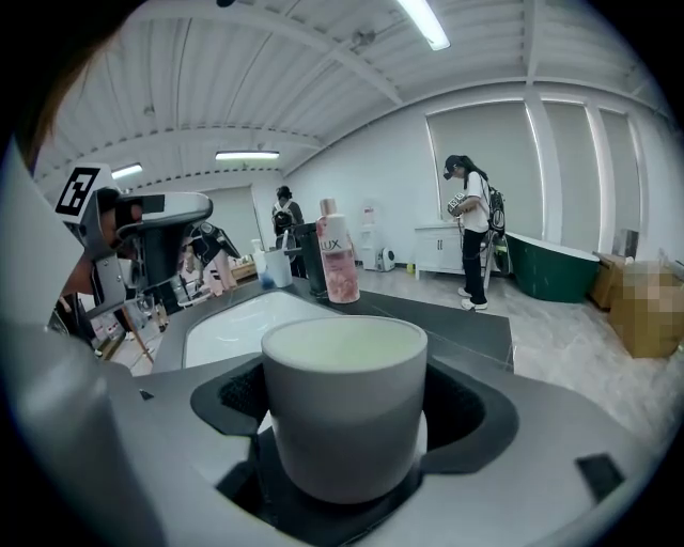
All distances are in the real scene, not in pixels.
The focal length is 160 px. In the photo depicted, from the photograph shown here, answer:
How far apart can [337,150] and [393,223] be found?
2.189 meters

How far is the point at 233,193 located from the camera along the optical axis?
3.867m

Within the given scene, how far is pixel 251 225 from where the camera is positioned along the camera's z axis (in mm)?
4424

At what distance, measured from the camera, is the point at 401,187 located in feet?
8.709

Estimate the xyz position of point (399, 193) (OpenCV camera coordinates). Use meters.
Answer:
(1.005, -1.495, 2.725)

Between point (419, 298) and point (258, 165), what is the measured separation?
16.814 ft

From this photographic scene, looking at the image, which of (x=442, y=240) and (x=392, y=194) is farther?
(x=392, y=194)

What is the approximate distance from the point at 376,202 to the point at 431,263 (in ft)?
5.535

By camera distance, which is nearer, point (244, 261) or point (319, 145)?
point (319, 145)

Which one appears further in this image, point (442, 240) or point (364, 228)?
point (364, 228)

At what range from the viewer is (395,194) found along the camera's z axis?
2.766 m

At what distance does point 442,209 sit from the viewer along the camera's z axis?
236.1cm

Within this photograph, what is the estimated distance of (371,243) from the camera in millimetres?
3121

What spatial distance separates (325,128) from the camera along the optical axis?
272.1cm

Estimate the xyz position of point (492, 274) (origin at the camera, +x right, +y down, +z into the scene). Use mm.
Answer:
(2377, -11, 2076)

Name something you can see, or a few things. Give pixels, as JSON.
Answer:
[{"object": "cup", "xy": [344, 410]}]

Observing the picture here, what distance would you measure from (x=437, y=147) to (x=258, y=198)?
15.470ft

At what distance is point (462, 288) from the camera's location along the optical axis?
177.6cm
